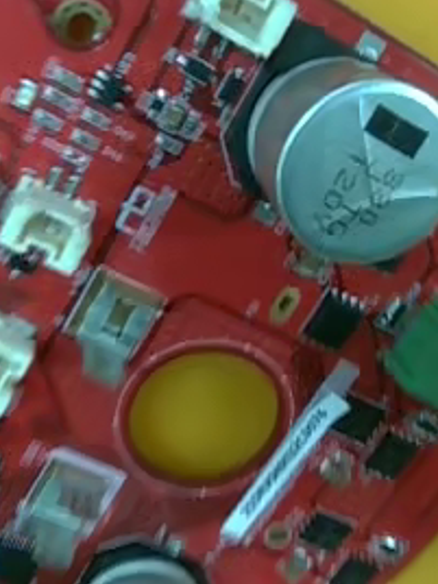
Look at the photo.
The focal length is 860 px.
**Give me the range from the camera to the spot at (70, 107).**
3.3in

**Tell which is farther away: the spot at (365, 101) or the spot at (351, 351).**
the spot at (351, 351)

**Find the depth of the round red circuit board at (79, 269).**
3.6in

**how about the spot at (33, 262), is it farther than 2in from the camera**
yes

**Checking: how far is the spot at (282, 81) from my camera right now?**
3.3in

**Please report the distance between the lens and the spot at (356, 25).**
3.4in

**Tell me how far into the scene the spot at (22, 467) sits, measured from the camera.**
3.9in

